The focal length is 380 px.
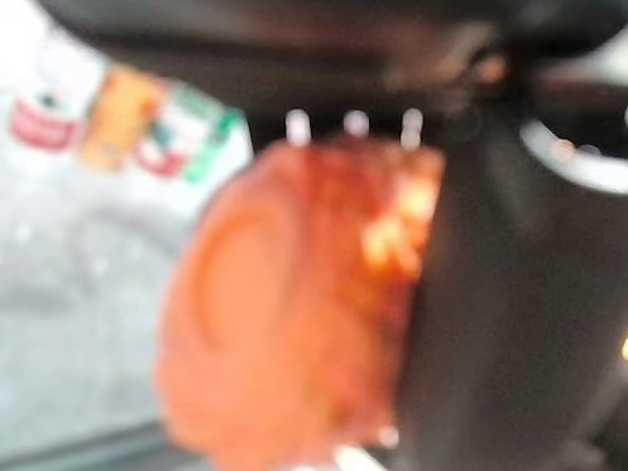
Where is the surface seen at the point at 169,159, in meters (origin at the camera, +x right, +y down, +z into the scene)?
(-0.181, -0.097, 0.514)

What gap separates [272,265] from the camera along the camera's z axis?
78 millimetres

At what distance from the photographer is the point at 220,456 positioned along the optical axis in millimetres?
88

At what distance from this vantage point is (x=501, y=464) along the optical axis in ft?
0.194

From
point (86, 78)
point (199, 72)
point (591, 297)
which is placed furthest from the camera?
point (86, 78)

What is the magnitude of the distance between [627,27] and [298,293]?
64 mm

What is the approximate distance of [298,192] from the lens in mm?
81

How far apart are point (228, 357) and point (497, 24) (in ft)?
0.248

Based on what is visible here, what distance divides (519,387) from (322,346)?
34mm

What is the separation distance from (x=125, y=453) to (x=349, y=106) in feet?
1.179

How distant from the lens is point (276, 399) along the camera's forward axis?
7.7cm

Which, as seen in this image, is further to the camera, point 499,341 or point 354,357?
point 354,357

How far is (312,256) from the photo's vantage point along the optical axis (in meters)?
0.074

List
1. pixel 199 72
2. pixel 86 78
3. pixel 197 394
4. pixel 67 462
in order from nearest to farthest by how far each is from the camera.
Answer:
1. pixel 199 72
2. pixel 197 394
3. pixel 67 462
4. pixel 86 78

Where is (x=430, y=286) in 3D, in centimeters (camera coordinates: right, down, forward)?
(1.9, 0.8, 5.9)

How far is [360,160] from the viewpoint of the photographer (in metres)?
0.085

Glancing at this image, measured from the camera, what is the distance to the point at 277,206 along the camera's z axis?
8.2 centimetres

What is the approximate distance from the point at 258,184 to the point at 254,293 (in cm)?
2.5

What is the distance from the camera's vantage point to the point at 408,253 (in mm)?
72

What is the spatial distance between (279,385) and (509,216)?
55 millimetres

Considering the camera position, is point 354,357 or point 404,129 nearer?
point 354,357

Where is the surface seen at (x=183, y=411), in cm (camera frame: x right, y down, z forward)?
(-2.9, 4.0, 9.2)

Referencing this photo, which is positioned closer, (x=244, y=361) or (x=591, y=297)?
(x=591, y=297)
